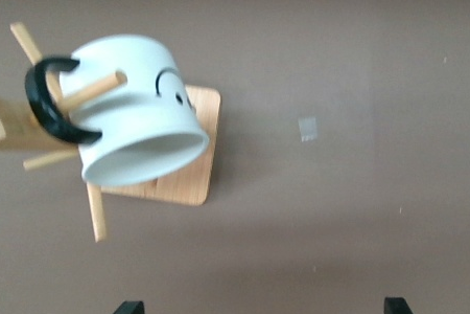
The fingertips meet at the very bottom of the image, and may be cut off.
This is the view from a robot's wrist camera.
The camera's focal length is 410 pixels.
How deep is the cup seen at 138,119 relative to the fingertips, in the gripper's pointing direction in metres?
approximately 0.118m

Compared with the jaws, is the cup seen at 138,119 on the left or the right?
left

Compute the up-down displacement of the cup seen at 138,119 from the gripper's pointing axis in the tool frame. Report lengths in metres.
up by 0.076m

